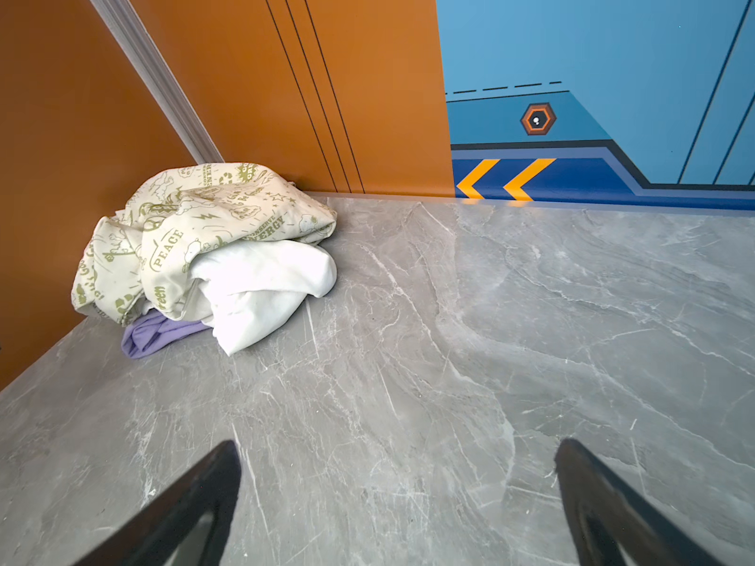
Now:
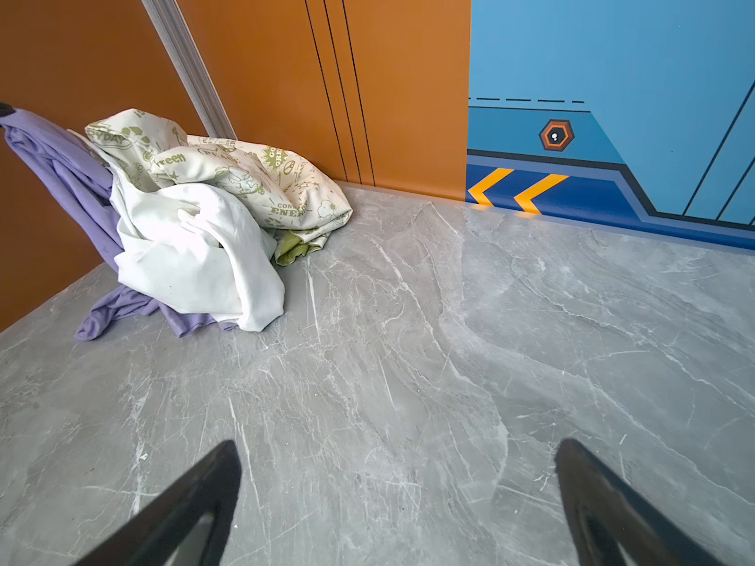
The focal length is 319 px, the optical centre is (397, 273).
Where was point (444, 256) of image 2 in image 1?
[437, 255]
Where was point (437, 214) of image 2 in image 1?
[428, 214]
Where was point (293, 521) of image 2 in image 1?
[302, 544]
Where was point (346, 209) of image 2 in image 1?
[329, 220]
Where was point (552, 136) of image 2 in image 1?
[534, 121]
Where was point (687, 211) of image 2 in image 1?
[682, 179]
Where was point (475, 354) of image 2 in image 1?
[475, 352]
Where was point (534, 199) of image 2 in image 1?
[523, 186]
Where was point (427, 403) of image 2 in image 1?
[430, 408]
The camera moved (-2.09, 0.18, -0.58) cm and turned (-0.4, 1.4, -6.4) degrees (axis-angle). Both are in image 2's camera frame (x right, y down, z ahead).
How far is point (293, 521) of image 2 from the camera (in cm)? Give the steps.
In image 1: (302, 544)
Lens distortion: small, but non-square pixels can throw off triangulation
Depth by eye ≈ 27.7 cm
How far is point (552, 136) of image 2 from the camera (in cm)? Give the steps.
In image 1: (534, 121)
Lens distortion: small, but non-square pixels can throw off triangulation
Depth by eye ≈ 47.6 cm
